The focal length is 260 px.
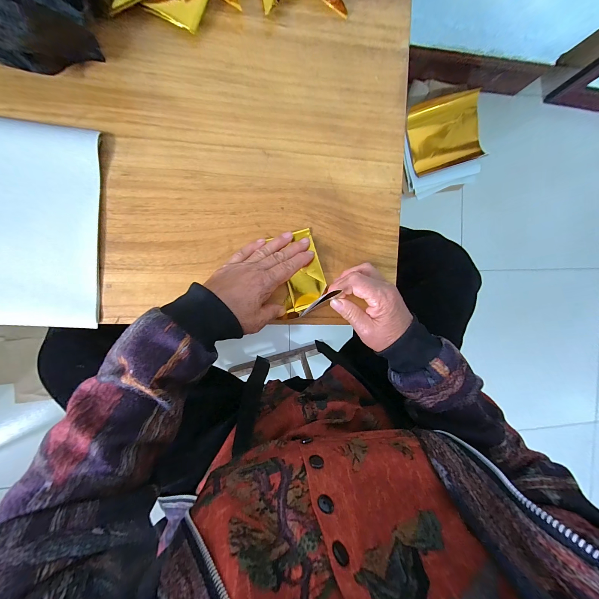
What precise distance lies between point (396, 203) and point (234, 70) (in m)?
0.255

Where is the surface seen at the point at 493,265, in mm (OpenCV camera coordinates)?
(1009, -177, 1327)

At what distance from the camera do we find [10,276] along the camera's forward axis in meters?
0.285

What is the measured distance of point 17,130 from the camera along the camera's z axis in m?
0.278

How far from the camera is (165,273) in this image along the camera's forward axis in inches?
12.16

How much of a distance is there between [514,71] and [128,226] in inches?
43.73

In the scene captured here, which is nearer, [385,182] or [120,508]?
[120,508]

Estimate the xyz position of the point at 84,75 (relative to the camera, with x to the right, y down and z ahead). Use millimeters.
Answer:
(-238, -249, 283)

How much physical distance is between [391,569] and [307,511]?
0.058m

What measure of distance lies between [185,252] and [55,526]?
0.832 feet

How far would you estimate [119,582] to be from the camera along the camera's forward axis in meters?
0.180

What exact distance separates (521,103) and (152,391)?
1.394 meters

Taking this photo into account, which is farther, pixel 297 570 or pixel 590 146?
pixel 590 146

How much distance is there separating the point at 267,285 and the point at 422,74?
89.1 cm

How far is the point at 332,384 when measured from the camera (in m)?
0.387

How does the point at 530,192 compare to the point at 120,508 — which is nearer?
the point at 120,508

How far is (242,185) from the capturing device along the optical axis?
0.316m

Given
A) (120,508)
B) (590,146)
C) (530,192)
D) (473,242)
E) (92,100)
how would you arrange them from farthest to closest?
(473,242)
(530,192)
(590,146)
(92,100)
(120,508)

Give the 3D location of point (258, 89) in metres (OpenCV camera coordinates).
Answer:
(-0.050, -0.254, 0.310)

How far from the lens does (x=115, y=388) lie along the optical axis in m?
0.216

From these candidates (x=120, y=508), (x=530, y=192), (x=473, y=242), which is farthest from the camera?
(x=473, y=242)

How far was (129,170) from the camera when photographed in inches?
11.63

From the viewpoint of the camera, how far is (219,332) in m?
0.250
